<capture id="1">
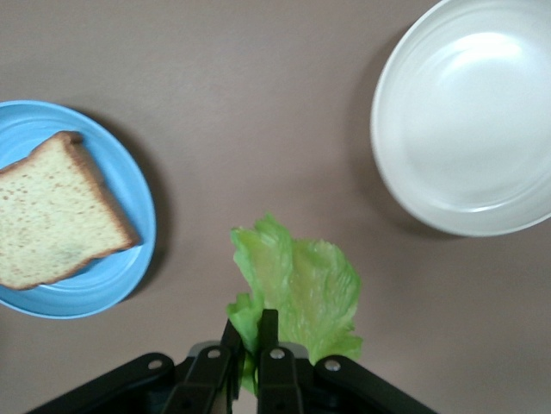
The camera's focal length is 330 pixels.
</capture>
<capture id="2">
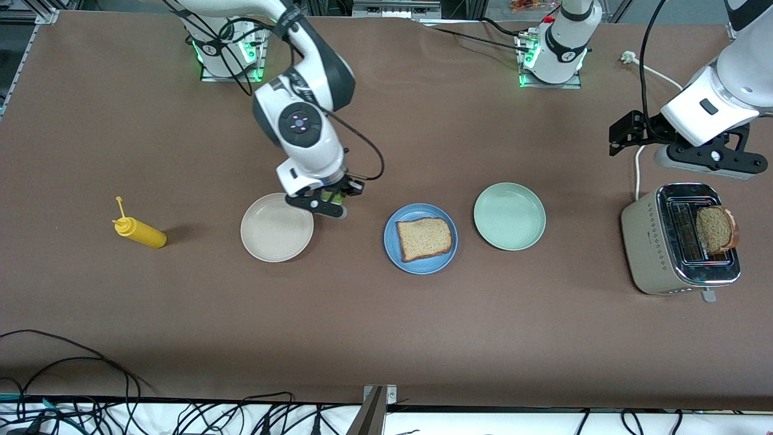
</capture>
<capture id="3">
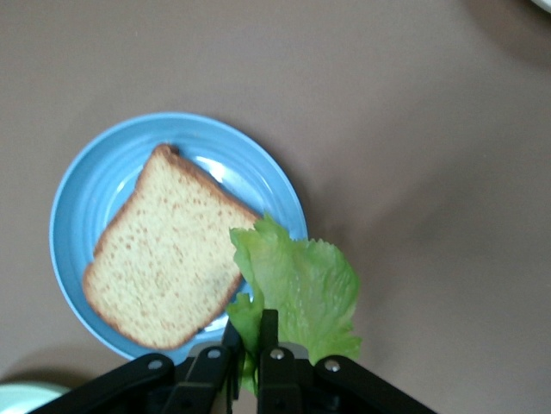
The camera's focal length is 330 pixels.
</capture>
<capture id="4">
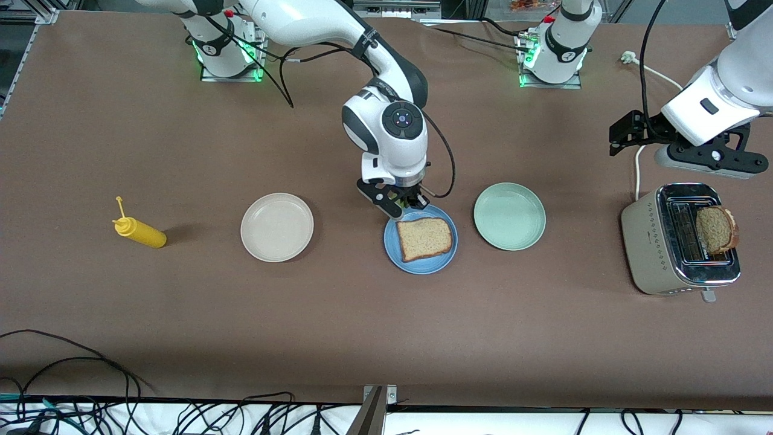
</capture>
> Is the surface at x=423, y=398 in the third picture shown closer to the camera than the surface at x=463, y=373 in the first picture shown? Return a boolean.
true
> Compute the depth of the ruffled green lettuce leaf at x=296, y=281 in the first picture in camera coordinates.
0.164 meters
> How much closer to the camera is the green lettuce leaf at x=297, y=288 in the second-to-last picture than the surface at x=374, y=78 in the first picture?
0.121 meters
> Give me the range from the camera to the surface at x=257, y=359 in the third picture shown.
0.132 meters
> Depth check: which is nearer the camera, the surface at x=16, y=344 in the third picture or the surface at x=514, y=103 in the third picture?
the surface at x=514, y=103 in the third picture
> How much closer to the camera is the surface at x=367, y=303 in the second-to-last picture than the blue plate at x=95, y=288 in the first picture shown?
0.055 meters
